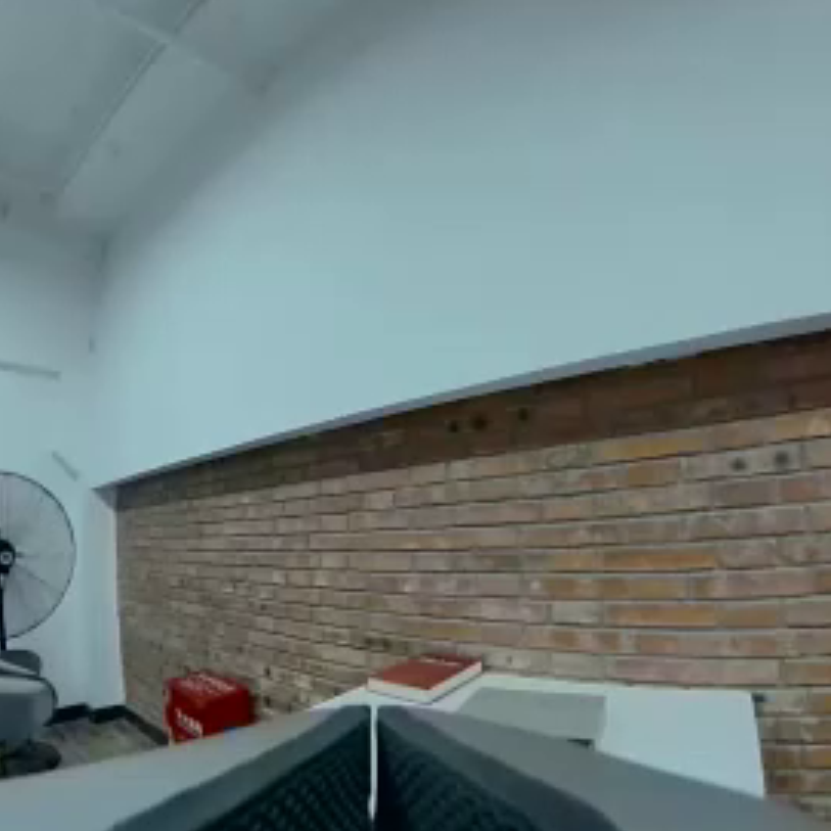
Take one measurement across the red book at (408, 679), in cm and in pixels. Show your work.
Actual size ~ 21.8 cm
Endpoints: (369, 679), (470, 679)
Apparent size = 470 - 369 = 101 px
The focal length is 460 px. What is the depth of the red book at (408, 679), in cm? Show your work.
Depth = focal length * actual size / apparent size = 460 * 21.8 / 101 = 99.3 cm
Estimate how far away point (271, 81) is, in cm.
161.5
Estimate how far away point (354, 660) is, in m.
1.284
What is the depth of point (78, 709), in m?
2.156
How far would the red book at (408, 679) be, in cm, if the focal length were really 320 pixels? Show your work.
Depth = focal length * actual size / apparent size = 320 * 21.8 / 101 = 69.1 cm
